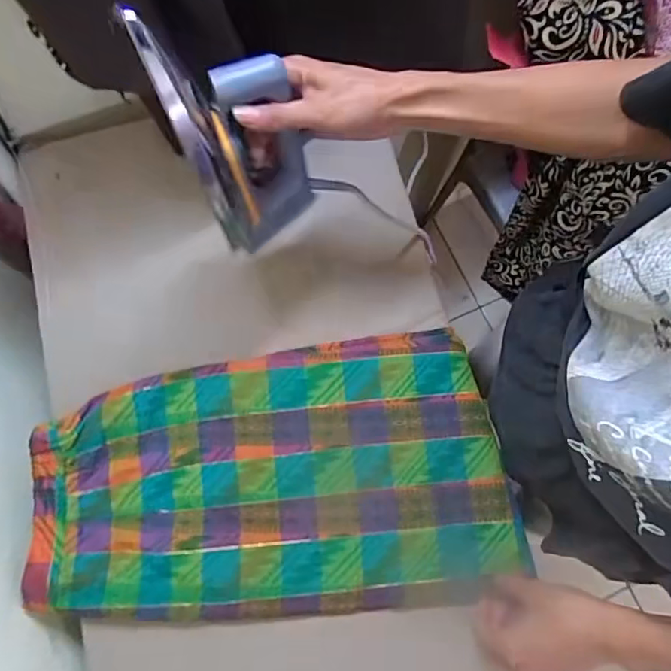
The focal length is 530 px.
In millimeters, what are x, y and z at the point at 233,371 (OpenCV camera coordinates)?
(-114, 40, 612)

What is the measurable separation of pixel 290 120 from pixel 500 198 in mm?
742

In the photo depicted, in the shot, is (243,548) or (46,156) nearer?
(243,548)

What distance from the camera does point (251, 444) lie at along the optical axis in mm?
601

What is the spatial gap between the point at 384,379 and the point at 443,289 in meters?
0.917

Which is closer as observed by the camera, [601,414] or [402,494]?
[601,414]

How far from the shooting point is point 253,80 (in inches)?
16.36

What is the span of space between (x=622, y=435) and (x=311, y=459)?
332mm

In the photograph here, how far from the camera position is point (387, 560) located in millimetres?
566

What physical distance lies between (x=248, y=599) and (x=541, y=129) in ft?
1.721

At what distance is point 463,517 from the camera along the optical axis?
0.572 meters

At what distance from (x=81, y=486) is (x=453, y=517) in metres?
0.395

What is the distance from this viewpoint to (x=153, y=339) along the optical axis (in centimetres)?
64.1

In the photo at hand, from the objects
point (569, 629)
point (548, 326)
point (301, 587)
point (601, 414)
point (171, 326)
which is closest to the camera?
point (601, 414)

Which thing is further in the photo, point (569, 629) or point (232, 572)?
point (232, 572)

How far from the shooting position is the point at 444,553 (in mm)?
562

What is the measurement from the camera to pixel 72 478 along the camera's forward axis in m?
0.583

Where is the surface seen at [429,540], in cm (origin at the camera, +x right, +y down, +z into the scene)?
(10.1, 21.9, 56.8)

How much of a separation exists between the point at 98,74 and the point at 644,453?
0.529 metres

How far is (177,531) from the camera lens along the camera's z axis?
1.920 feet

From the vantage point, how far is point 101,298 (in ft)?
2.103

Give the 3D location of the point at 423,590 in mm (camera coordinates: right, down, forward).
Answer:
(92, 265, 553)

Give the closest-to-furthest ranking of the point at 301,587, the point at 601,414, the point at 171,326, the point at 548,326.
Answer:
1. the point at 601,414
2. the point at 548,326
3. the point at 301,587
4. the point at 171,326
